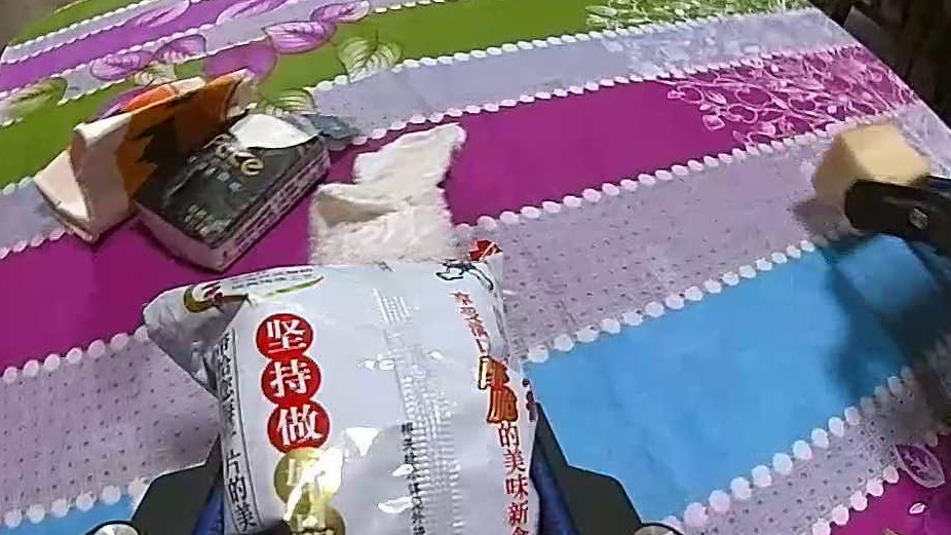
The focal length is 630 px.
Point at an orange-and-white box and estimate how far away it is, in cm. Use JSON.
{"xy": [127, 164], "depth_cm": 21.7}
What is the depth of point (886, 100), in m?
0.266
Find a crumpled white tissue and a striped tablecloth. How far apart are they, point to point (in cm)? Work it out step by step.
Crumpled white tissue: at (389, 200), depth ≈ 17.9 cm
Striped tablecloth: at (646, 175), depth ≈ 23.0 cm
Difference across the image ≈ 10.2 cm
Depth difference = 23.0 - 17.9 = 5.1 cm
Straight-line distance = √(difference across the image² + depth difference²) = √(10.2² + 5.1²) = 11.4 cm
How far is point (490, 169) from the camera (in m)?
0.236
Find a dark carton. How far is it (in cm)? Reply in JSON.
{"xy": [235, 190], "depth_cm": 21.0}
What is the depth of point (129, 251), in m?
0.220
